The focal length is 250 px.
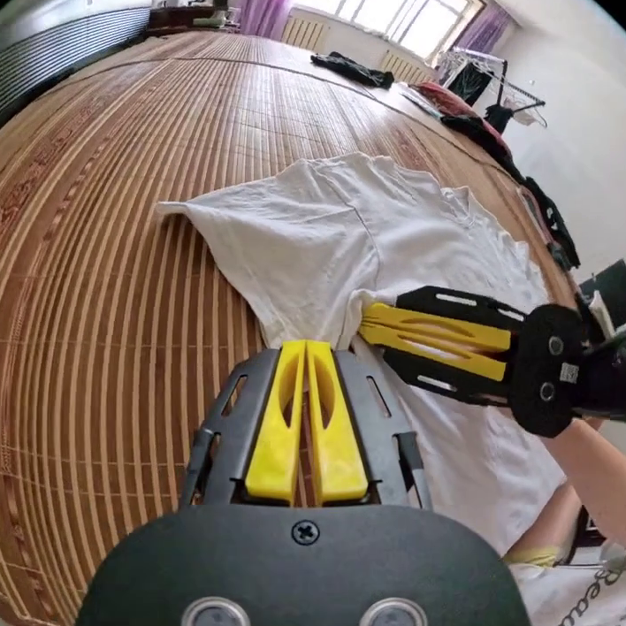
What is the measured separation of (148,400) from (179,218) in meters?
0.153

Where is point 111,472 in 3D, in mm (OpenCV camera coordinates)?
(-123, 93, 99)

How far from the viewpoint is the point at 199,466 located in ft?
0.196

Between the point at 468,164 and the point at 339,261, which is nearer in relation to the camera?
the point at 339,261

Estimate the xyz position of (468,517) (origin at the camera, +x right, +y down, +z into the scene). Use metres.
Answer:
(0.171, 0.211, 0.174)

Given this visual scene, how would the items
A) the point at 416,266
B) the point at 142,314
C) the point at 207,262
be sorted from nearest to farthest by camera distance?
1. the point at 142,314
2. the point at 207,262
3. the point at 416,266

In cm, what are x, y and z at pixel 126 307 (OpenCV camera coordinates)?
(-13.1, -0.8, 14.7)

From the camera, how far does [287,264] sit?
0.206m

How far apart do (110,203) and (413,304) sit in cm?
27.6

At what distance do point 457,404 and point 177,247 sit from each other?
0.306 m

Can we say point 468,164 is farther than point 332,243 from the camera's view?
Yes

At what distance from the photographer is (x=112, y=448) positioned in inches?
4.17

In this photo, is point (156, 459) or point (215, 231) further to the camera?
point (215, 231)

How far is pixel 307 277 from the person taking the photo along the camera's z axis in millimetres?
209

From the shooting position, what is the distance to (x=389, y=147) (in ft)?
1.370

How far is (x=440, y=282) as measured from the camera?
0.971 feet

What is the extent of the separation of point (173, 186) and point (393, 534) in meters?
0.287

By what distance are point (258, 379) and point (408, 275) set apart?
0.235 m

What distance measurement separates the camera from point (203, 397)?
0.144 meters

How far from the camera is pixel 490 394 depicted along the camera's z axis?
13.2cm

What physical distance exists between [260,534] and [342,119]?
1.900 ft

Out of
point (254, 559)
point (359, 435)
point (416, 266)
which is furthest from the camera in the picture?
point (416, 266)

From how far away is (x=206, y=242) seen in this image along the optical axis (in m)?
0.194
